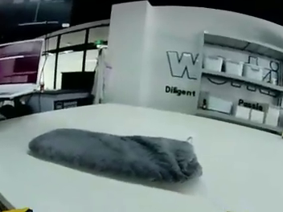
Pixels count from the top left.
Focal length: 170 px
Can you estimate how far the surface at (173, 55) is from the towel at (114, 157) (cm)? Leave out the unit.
283.6
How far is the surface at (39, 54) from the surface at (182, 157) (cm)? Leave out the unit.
75.1
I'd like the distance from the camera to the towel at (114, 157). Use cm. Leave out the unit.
29.4
